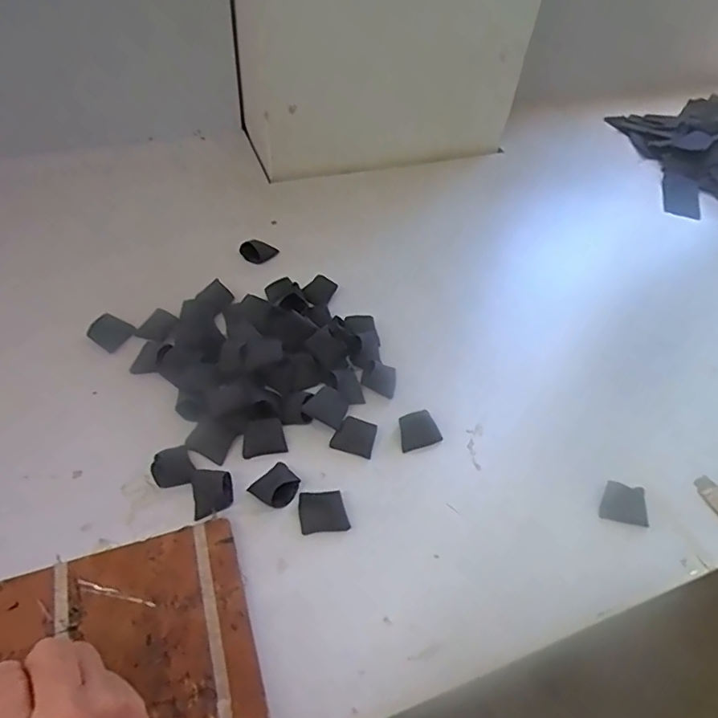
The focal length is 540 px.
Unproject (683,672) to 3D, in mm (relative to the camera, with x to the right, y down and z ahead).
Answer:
(703, 679, 1162)

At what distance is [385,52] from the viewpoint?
0.818 m

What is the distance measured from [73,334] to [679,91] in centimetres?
138.6

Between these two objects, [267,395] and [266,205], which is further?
[266,205]

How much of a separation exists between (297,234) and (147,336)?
27.3 cm

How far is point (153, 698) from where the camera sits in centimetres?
38.7

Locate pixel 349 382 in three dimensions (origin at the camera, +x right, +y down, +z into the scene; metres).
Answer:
(-0.010, 0.025, 0.578)

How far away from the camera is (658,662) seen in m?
1.164

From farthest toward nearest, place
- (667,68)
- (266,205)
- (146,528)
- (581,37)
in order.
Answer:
(667,68), (581,37), (266,205), (146,528)

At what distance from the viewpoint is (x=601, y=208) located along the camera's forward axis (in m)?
0.894

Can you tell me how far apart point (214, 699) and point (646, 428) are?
0.489m

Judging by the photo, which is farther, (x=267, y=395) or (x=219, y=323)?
(x=219, y=323)

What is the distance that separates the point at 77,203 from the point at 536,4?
71.8cm

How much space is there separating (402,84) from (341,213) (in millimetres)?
246

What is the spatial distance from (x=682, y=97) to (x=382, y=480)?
1275 mm

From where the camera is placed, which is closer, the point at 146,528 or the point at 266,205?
the point at 146,528

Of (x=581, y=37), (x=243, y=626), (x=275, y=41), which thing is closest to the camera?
(x=243, y=626)

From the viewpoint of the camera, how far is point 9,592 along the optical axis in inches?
16.92

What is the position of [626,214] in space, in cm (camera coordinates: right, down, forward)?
(44.2, -24.0, 88.9)

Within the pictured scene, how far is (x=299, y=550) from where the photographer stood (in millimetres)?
474

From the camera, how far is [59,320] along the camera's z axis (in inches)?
22.68

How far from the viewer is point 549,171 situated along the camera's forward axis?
3.103 feet

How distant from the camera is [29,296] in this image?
1.674 feet
